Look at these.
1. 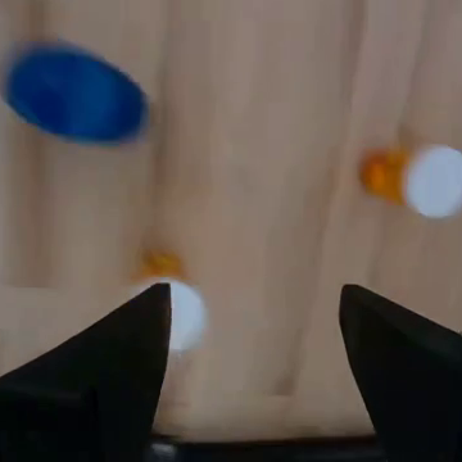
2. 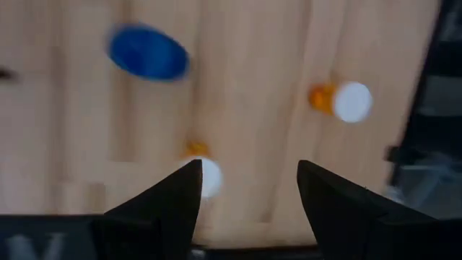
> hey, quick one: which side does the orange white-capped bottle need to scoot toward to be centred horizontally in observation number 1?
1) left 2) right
1)
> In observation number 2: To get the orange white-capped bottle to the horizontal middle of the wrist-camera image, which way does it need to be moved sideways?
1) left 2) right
1)
